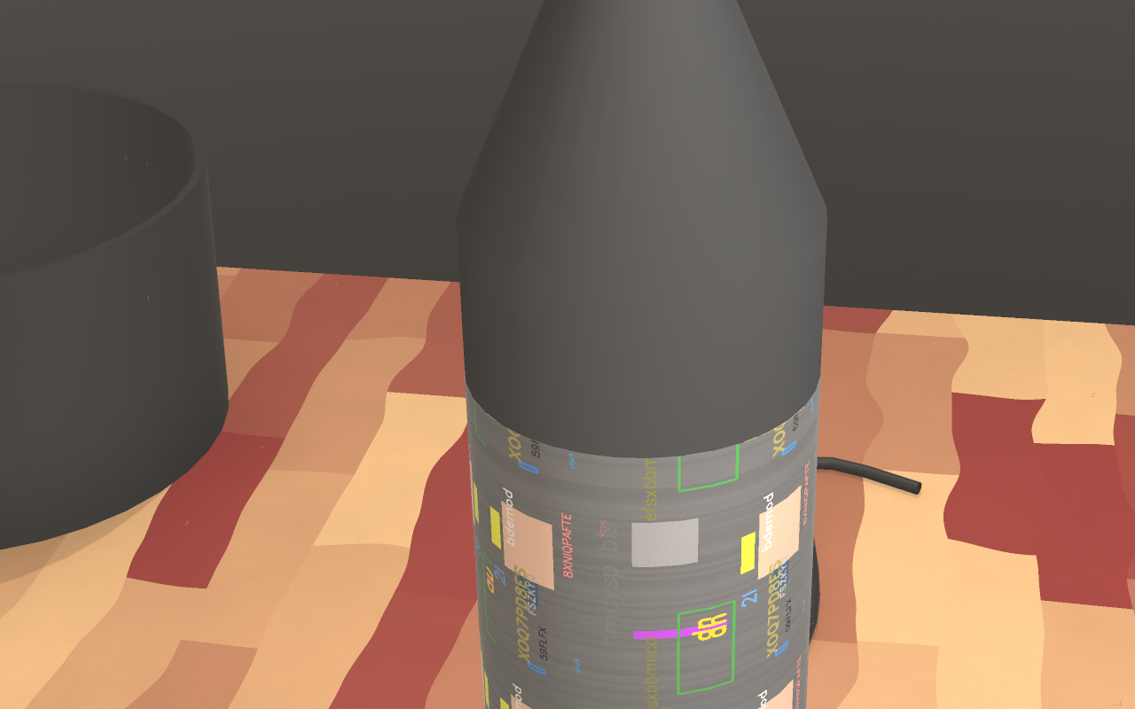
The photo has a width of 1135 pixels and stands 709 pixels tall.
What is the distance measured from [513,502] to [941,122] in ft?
7.703

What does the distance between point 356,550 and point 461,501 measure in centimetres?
4.2

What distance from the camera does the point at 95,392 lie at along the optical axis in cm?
62.1

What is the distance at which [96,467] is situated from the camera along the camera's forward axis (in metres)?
0.633

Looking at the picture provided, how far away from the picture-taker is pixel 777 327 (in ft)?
1.265

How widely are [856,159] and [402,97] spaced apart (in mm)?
661

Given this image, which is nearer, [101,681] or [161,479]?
[101,681]

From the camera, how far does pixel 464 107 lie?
2760 millimetres

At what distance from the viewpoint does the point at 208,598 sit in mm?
604

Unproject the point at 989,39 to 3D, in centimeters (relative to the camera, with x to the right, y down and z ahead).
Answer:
(63.0, -47.1, 294.5)

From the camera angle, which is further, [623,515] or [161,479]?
[161,479]

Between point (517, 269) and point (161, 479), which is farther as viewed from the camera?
point (161, 479)

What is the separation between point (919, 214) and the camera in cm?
242.1

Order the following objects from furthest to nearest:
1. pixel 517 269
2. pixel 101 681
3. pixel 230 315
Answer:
pixel 230 315
pixel 101 681
pixel 517 269

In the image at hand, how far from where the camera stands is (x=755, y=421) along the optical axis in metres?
0.392

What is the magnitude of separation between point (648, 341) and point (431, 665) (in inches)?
8.87

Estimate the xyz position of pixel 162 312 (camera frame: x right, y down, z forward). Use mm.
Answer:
(-130, -14, 634)

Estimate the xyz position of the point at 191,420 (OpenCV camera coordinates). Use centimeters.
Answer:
(-12.7, 2.2, 66.4)

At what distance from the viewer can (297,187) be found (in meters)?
2.537

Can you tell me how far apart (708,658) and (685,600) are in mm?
17

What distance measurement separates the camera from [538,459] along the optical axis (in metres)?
0.397

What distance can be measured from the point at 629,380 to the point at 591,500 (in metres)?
0.029

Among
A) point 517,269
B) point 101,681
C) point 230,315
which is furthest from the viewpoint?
point 230,315
